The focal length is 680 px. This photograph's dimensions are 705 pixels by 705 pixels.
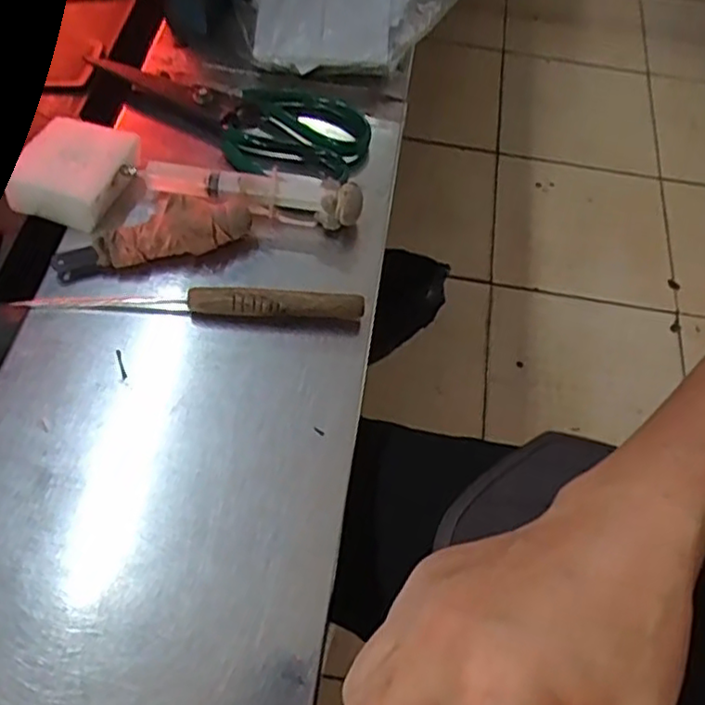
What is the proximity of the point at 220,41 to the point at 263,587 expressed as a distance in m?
0.43

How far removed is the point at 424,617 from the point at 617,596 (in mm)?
59

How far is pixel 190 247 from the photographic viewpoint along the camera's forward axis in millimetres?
411

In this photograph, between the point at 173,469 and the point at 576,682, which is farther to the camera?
the point at 173,469

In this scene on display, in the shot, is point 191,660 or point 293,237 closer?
point 191,660

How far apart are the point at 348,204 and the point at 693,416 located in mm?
242

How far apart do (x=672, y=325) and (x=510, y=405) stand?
43.2 centimetres

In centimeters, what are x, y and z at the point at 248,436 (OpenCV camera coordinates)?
(-5.6, 4.5, 36.4)

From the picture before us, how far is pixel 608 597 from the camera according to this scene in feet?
0.67

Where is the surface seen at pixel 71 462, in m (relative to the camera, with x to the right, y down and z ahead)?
(-0.144, 0.056, 0.349)

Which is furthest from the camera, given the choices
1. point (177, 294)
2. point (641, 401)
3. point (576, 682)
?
point (641, 401)

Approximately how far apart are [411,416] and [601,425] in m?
0.40

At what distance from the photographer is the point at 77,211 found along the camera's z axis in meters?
0.42

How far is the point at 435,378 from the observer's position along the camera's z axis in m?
1.36

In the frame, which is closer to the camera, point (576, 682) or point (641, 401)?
point (576, 682)

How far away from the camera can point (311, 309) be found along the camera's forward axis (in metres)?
0.40

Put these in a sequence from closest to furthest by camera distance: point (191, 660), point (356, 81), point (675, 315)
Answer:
point (191, 660), point (356, 81), point (675, 315)

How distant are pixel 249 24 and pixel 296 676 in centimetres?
46.2

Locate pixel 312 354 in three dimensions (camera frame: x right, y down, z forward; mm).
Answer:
(-23, 1, 396)

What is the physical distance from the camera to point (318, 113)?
0.50 metres

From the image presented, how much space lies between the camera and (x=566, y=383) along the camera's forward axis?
4.556ft

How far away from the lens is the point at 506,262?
150.1 centimetres

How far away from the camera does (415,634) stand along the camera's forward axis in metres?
0.21
